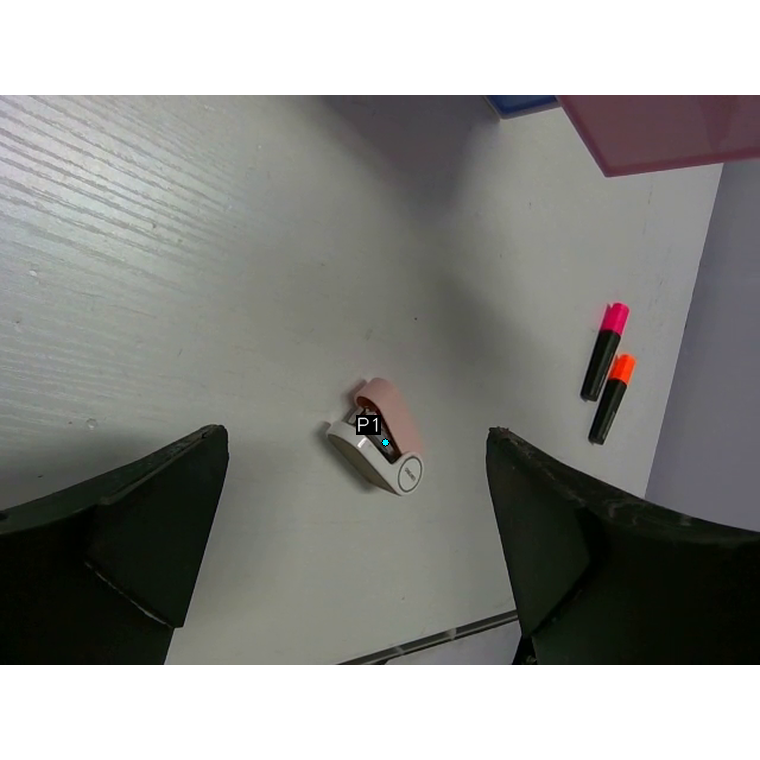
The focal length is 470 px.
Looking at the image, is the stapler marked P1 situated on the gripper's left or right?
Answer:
right
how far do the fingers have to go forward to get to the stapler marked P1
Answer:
about 2.2 inches
